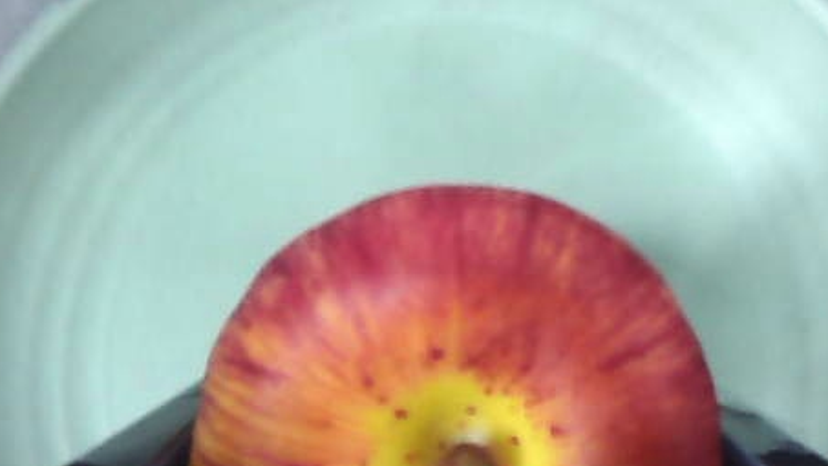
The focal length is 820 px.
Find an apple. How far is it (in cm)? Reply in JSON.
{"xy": [457, 404], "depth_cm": 9.2}
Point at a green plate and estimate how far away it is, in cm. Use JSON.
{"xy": [351, 28], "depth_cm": 19.4}
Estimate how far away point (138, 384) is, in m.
0.177
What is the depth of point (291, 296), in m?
0.095
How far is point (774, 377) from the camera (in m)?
0.163
